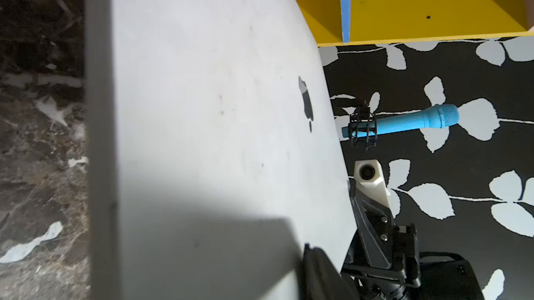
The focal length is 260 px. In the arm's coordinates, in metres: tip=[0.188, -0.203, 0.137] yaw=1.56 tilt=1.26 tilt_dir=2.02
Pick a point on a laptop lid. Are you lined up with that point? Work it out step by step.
Laptop lid: at (210, 69)
Going straight down, the gripper lands at: (36, 213)
Offset right in the picture ~ -0.030 m (measured parallel to the ground, though from here the point appears right of the landing spot)
Offset up in the picture ~ 0.061 m
Picture right, in the arm's axes = (cos(yaw), sin(yaw)) = (cos(1.56), sin(1.56)) = (0.011, 1.000)
Picture up, in the arm's axes = (-sin(yaw), cos(yaw)) = (-1.000, 0.011)
Move = offset right * picture right + offset up * picture up = -0.030 * (0.011, 1.000) + 0.061 * (-1.000, 0.011) = (-0.061, -0.029) m
Goal = tip + move = (0.188, -0.203) + (-0.061, -0.029) = (0.127, -0.232) m
Distance to move = sqrt((-0.061)**2 + (-0.029)**2) = 0.068 m
Lined up (within 0.02 m)? 0.068 >= 0.02, so no
